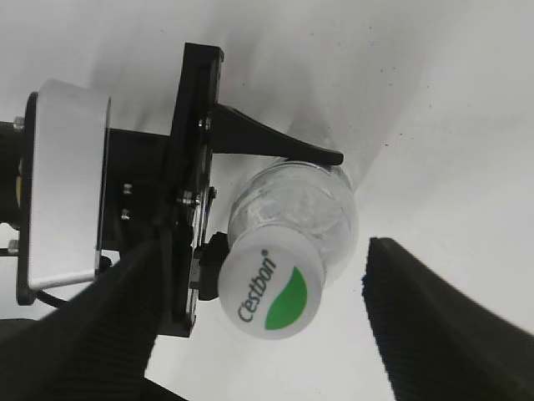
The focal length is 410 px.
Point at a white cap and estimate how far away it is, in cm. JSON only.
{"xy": [271, 277], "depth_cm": 11.8}
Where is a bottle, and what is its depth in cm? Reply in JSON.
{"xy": [292, 225], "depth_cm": 14.0}
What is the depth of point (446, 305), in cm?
8.3
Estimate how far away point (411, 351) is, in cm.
9.0
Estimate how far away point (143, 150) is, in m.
0.20
